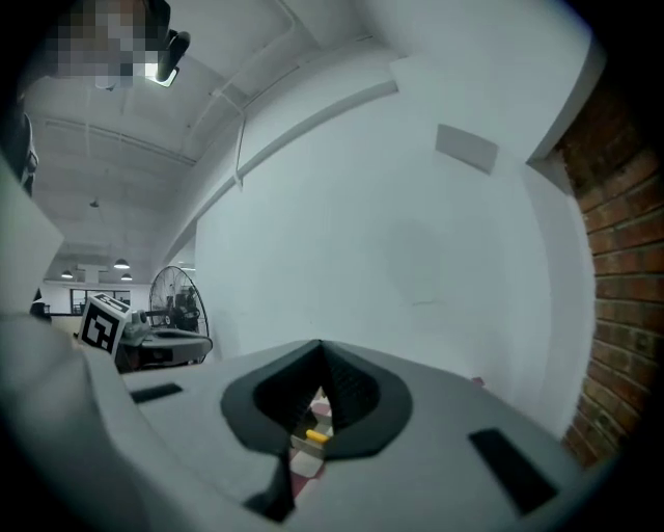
**camera to the spot at pixel (369,176) longer than camera to the spot at pixel (231,325)?**
Nope

**Determine whether the spot at pixel (214,281) is positioned at a distance of less than 500 mm from the camera.**
Nope

**How far does the camera sit from the spot at pixel (243,166)? Report lengths in millimetres.**
886

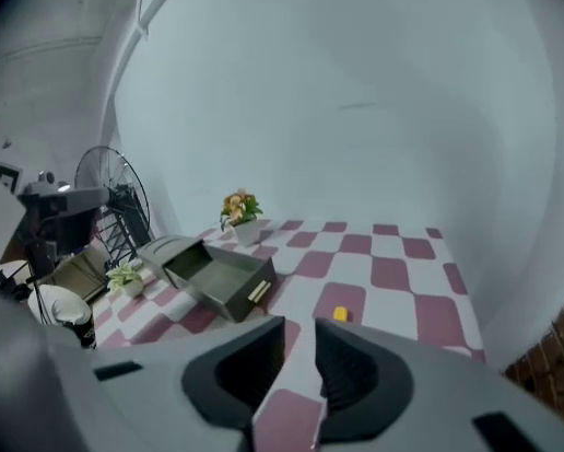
**camera to the spot at pixel (209,338) longer than camera to the spot at pixel (295,348)?**
Nope

**Determine whether the spot at pixel (392,193) is positioned at a distance of less than 590 mm from the camera.**
Yep

**How far does the camera sit from the spot at pixel (266,324)? Report lengths in millimetres.**
91

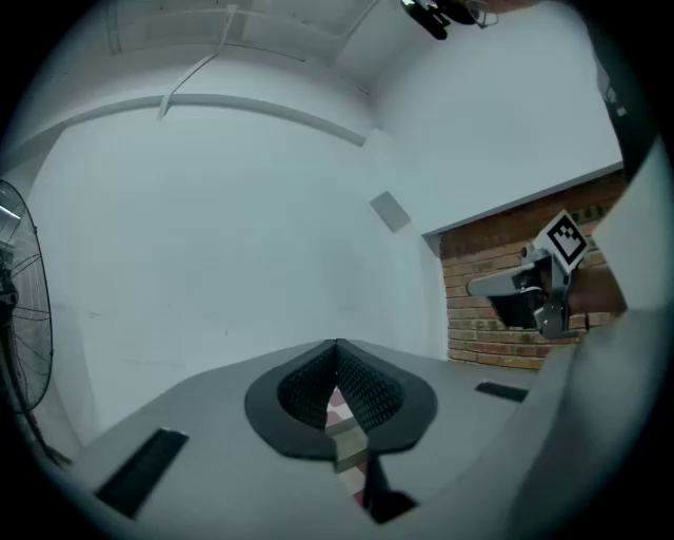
**camera to the spot at pixel (223,267) longer than camera to the spot at pixel (437,274)?**
Nope

**Determine whether the spot at pixel (237,194) is positioned at a distance of less than 1000 mm from the camera.**
Yep

**How far does the camera sit from the spot at pixel (310,149)? Report lengths in millimetres.**
700

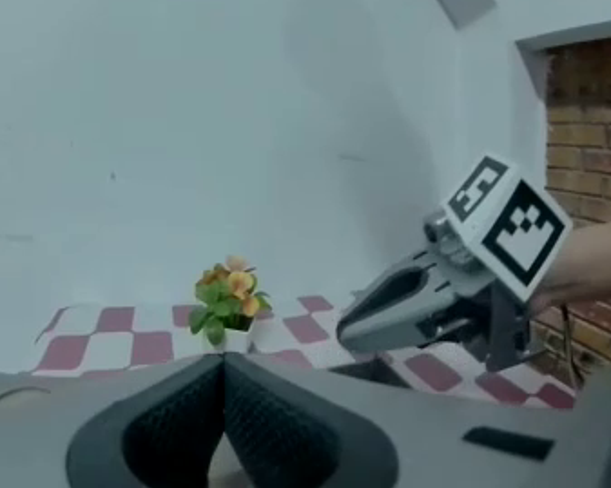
**camera to the spot at pixel (35,234) longer than camera to the spot at pixel (448,100)?**
Nope

**Determine whether the spot at pixel (261,329) is positioned at a distance of less than 290 mm from the camera.**
Nope

**How far does the camera sit from the spot at pixel (251,28)? Report lengths in millimetres.**
411

